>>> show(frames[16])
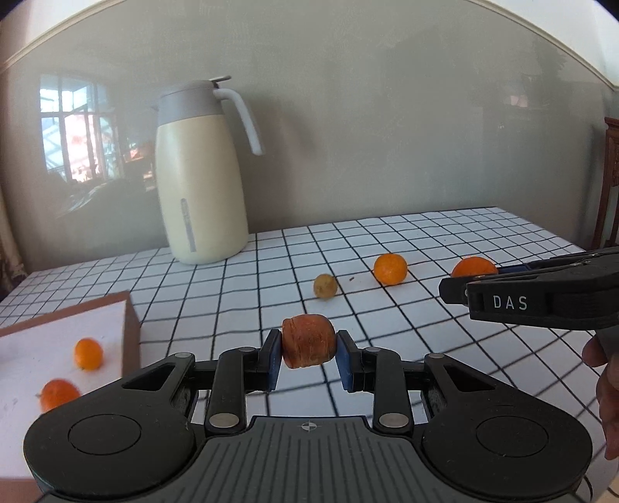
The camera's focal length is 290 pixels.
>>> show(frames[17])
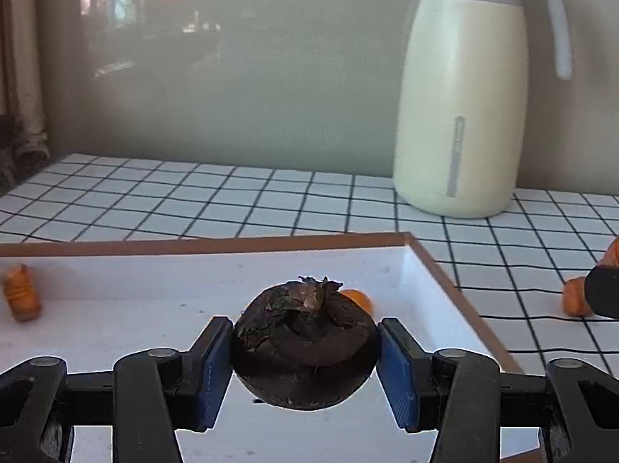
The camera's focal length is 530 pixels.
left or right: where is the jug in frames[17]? right
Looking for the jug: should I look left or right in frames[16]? left
